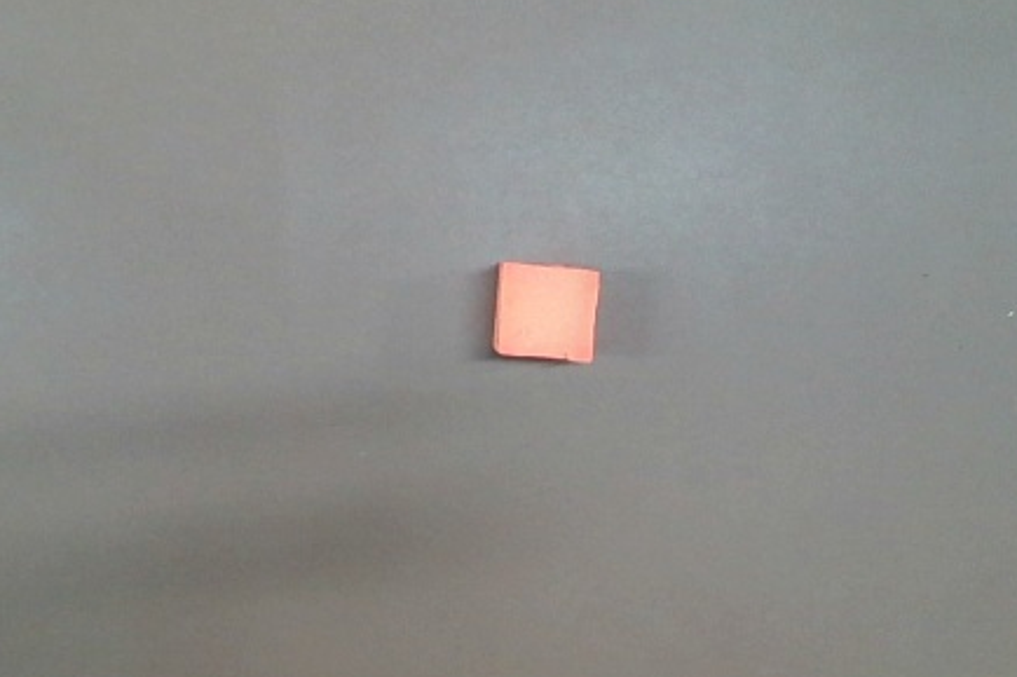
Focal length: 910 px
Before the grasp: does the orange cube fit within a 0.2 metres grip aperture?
yes
